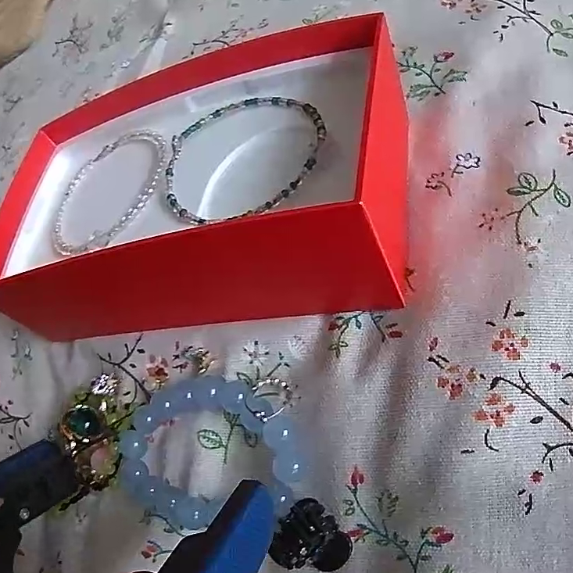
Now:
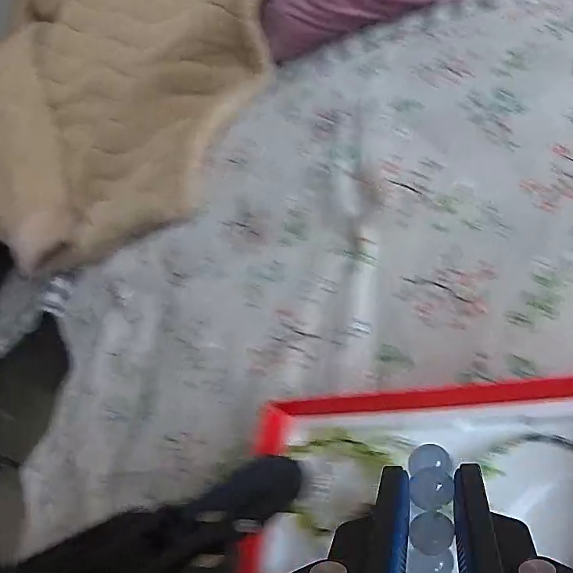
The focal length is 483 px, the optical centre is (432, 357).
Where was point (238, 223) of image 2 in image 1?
[66, 40]
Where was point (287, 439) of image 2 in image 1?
[50, 165]
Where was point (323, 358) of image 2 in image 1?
hidden
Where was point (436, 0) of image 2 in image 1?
out of view
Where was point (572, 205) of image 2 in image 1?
out of view
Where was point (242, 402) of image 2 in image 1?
hidden
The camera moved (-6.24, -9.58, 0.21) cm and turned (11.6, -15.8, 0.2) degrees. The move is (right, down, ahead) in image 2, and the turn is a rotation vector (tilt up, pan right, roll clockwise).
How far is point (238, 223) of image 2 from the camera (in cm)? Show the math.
Match in image 1: (66, 40)
Lens distortion: too large to triangulate
Estimated depth ≈ 38.9 cm
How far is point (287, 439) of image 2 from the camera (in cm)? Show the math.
Match in image 1: (50, 165)
Lens distortion: too large to triangulate
Estimated depth ≈ 22.5 cm
